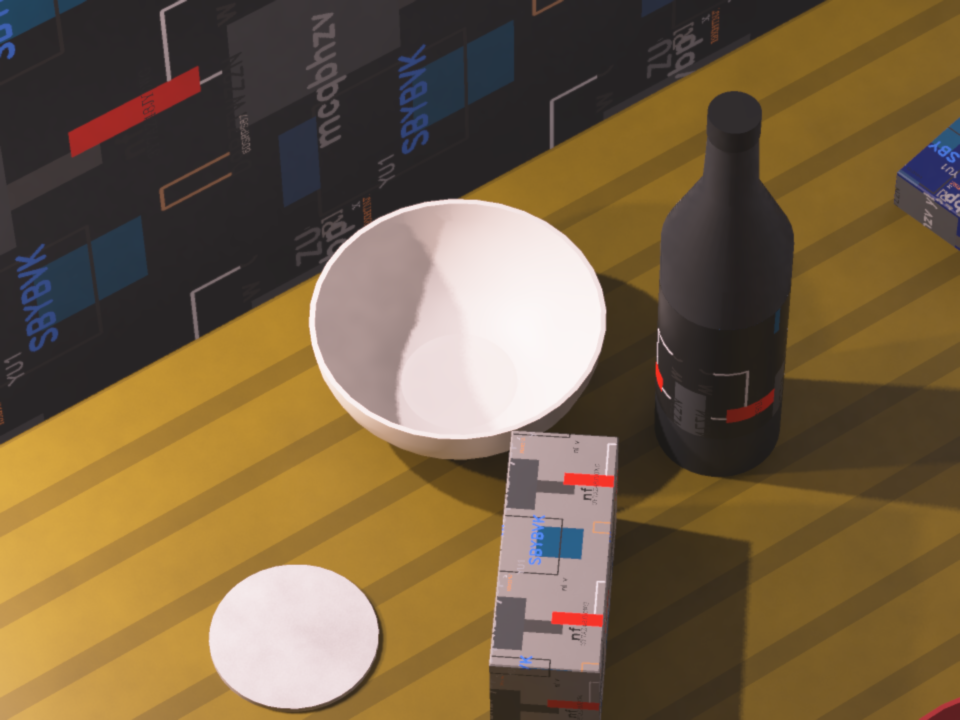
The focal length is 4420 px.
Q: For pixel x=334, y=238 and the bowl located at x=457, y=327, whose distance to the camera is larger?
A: pixel x=334, y=238
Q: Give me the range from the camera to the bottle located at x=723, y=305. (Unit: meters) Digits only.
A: 2.51
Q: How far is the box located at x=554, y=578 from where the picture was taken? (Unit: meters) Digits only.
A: 2.50
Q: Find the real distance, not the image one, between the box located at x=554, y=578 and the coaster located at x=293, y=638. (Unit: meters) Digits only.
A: 0.17
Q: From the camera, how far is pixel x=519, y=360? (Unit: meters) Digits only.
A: 2.69
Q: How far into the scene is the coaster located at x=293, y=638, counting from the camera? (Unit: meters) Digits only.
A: 2.58
